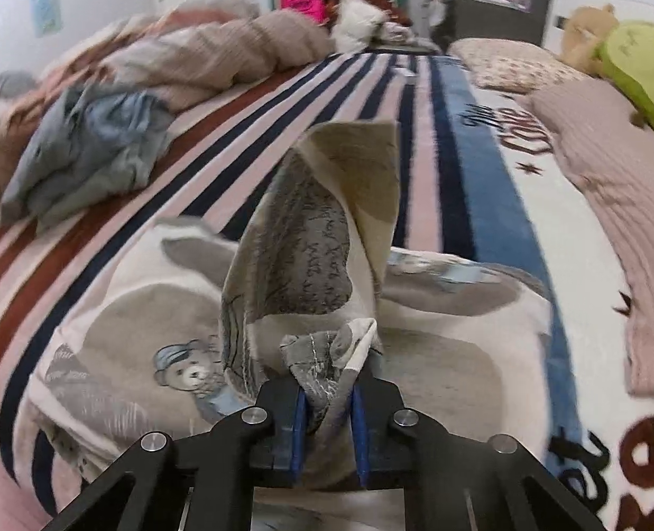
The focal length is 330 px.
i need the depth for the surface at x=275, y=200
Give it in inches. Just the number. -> 4.5
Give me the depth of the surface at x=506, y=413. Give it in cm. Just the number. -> 12.7
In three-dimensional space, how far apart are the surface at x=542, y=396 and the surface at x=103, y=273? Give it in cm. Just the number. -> 36.1
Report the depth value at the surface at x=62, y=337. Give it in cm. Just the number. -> 14.5
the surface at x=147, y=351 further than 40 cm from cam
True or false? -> False
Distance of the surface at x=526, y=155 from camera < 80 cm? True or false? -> True
